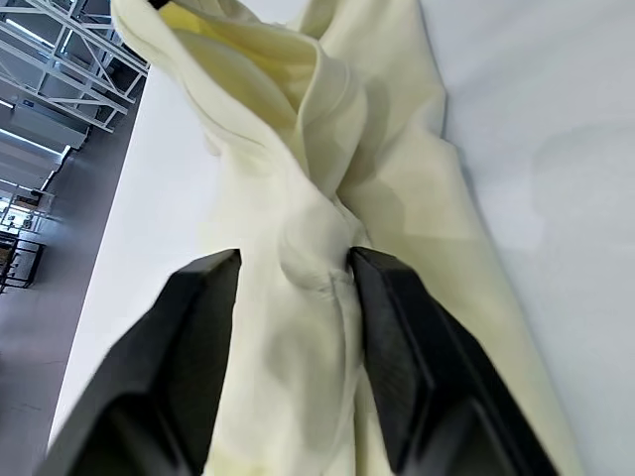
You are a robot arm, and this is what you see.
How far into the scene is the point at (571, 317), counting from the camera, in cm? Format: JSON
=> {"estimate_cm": 9.0}
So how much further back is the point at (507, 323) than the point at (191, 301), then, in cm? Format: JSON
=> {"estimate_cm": 3.2}
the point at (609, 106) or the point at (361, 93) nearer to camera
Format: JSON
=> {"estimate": "point at (609, 106)"}
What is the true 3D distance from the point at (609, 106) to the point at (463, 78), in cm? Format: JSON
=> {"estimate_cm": 5.9}
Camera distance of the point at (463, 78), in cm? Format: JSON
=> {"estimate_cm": 13.8}
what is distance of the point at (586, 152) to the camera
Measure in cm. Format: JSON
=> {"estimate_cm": 10.0}
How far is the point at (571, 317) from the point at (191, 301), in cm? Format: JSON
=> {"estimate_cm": 10.6}
